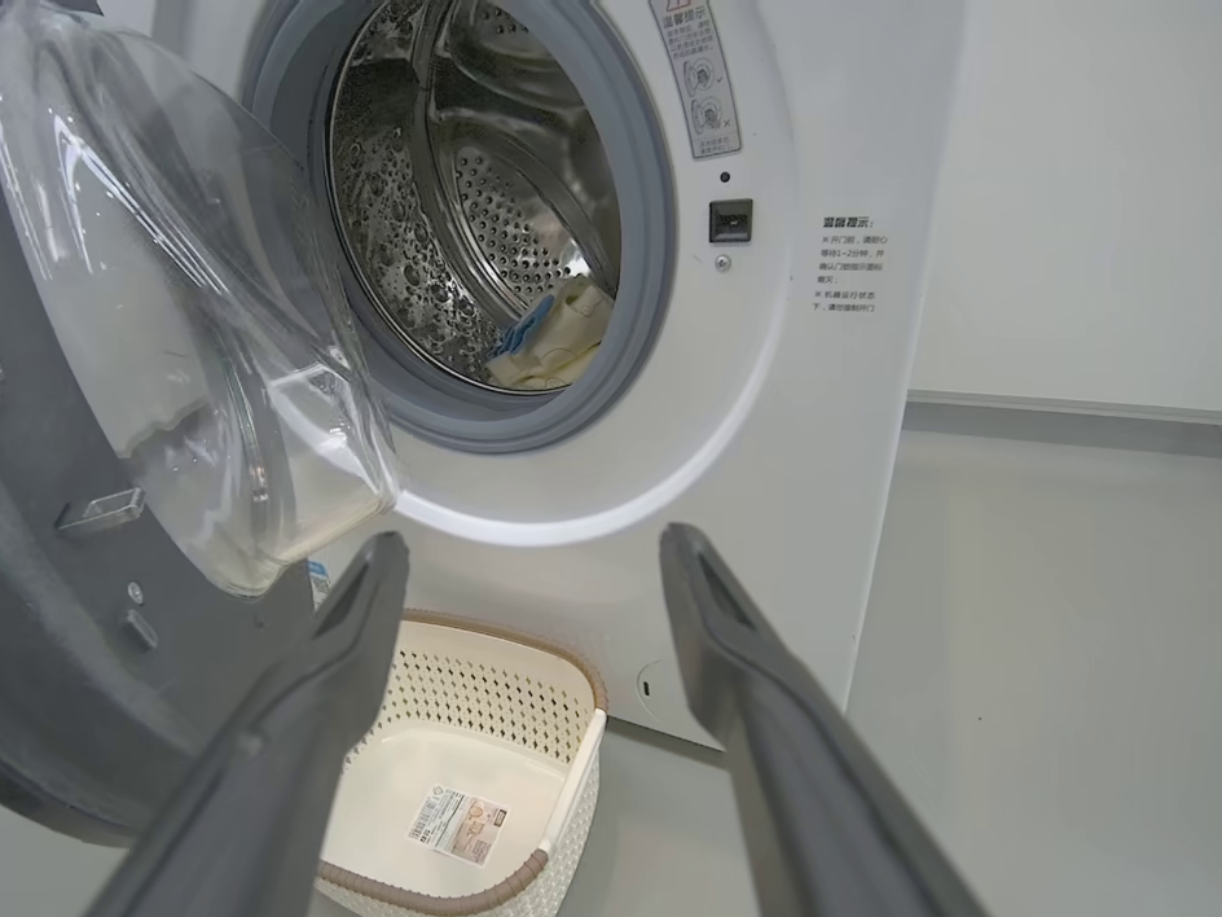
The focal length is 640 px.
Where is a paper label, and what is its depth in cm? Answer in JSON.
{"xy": [460, 820], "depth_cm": 54.9}
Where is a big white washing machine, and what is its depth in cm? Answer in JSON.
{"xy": [660, 150], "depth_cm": 32.5}
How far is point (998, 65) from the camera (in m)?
0.717
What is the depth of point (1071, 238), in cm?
77.6
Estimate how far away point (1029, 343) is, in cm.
85.6
